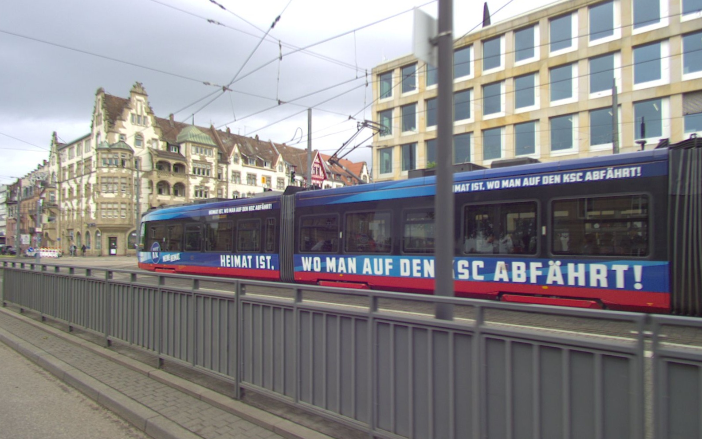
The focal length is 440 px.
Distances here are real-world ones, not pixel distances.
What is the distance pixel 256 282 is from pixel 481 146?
27199 mm

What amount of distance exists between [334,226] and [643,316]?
402 inches

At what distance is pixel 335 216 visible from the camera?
13.6m

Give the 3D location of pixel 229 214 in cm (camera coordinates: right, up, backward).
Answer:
(-481, 20, -1752)

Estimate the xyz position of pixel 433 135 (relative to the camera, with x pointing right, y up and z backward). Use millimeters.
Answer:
(482, 476, -2604)

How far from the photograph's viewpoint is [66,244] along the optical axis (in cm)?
7481

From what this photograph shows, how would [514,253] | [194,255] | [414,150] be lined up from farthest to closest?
[414,150] > [194,255] > [514,253]

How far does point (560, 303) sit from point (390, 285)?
14.4ft

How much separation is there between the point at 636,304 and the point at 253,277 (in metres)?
12.0

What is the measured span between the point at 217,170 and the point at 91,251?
2322 centimetres

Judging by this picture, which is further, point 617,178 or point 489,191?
point 489,191

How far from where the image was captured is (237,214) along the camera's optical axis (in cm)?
1725

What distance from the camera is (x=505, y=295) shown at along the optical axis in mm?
10090

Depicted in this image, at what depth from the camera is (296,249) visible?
48.6ft

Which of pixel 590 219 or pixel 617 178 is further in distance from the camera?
pixel 590 219

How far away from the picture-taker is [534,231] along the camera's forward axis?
9.62m

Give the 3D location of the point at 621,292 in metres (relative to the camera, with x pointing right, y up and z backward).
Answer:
(5.20, -1.36, -8.58)

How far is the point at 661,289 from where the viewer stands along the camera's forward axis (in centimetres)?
816

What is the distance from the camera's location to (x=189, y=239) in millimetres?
19518

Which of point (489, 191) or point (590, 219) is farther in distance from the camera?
point (590, 219)

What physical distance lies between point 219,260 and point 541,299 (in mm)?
12480

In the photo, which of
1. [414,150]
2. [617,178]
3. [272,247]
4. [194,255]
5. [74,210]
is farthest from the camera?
[74,210]

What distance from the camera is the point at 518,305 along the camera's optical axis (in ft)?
32.6
